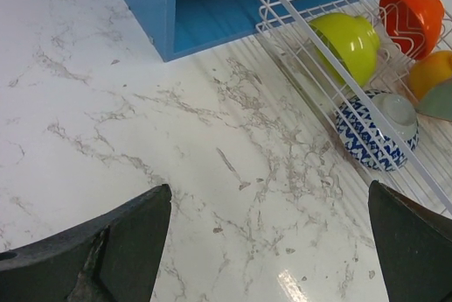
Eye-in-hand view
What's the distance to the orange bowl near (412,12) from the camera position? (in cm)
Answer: about 46.3 cm
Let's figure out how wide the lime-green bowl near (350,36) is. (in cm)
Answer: about 8.8 cm
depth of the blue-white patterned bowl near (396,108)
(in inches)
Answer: about 16.7 in
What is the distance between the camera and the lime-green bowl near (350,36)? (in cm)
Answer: about 40.7 cm
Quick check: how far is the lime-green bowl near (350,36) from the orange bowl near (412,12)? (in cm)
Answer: about 12.3 cm
